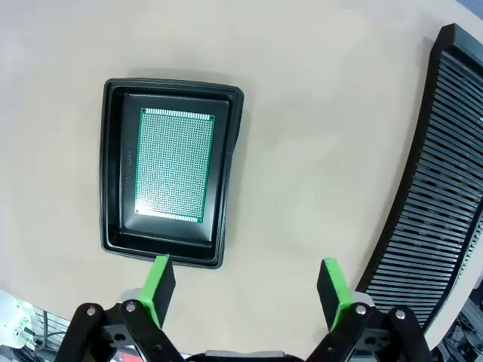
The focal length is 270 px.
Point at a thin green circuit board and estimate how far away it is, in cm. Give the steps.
Pixel: (175, 139)
Edge pixels: (166, 217), (178, 110)
Span in pixels = √((178 - 166)² + (217 - 110)²) = 108 px
Actual span ≈ 11.9 cm
Depth = focal length × actual span / span in pixels = 270 × 11.9 / 108 = 29.8 cm
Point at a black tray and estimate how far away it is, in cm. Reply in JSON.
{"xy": [131, 234], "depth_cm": 29.9}
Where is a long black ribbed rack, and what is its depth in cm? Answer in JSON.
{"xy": [432, 231], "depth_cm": 28.7}
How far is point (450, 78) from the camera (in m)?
0.232
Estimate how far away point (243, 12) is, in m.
0.238
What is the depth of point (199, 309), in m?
0.335
